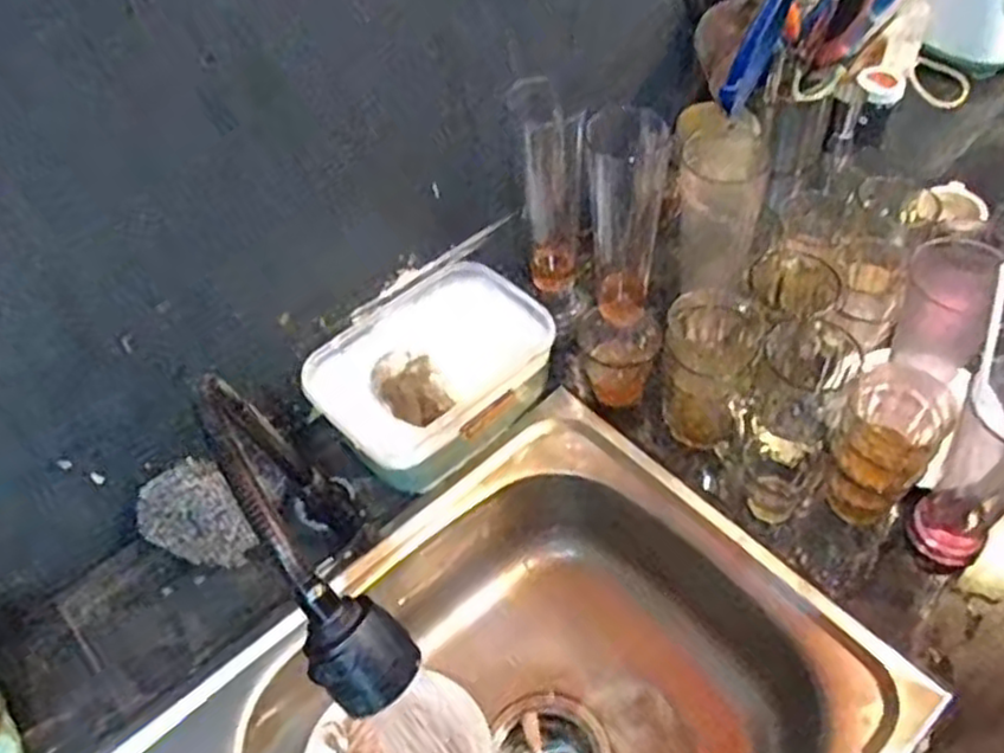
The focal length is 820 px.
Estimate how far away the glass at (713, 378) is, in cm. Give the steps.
Opposite edges: (719, 289), (702, 448)
True size ≈ 13.7 cm
Size in the image = √((719 - 702)² + (448 - 289)²) = 160 px
Depth = focal length · true size / size in the image = 820 · 13.7 / 160 = 70.2 cm
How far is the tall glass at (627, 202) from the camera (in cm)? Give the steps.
Opposite edges: (627, 104), (627, 325)
True size ≈ 18.9 cm
Size in the image = 325 - 104 = 221 px
Depth = focal length · true size / size in the image = 820 · 18.9 / 221 = 70.1 cm
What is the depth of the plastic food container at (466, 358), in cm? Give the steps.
Opposite edges: (346, 441), (534, 298)
True size ≈ 20.9 cm
Size in the image = √((534 - 346)² + (441 - 298)²) = 236 px
Depth = focal length · true size / size in the image = 820 · 20.9 / 236 = 72.6 cm
